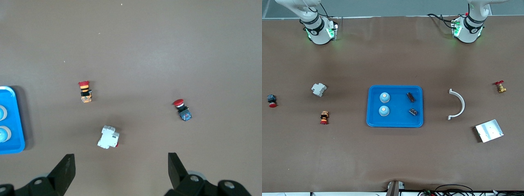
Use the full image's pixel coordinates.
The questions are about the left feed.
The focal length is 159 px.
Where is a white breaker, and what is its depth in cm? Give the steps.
Position in the image: (108, 137)
Opposite edges: (105, 148), (112, 127)
Apparent span = √((112 − 105)² + (148 − 127)²) = 22 px
Real span ≈ 8.4 cm
Distance = focal length × real span ÷ apparent span = 159 × 8.4 ÷ 22 = 60.7 cm
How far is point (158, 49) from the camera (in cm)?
57.3
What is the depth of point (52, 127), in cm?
62.7
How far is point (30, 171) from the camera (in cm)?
65.7
